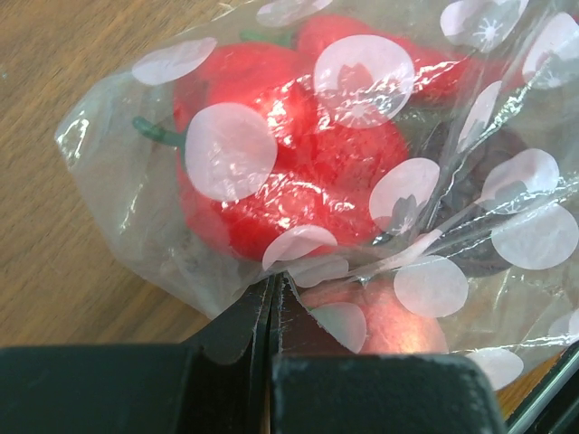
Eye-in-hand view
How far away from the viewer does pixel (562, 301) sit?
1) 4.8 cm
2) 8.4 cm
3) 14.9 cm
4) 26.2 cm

3) 14.9 cm

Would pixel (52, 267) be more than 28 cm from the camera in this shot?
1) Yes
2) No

2) No

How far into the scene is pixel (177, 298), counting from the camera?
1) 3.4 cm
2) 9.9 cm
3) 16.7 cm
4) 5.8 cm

3) 16.7 cm

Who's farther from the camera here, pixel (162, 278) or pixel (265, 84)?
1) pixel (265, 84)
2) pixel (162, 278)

2) pixel (162, 278)

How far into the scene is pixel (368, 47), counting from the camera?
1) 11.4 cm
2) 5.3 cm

1) 11.4 cm

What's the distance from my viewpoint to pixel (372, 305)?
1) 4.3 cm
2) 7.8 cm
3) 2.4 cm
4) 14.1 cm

4) 14.1 cm

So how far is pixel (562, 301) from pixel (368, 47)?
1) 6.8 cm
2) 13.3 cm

2) 13.3 cm

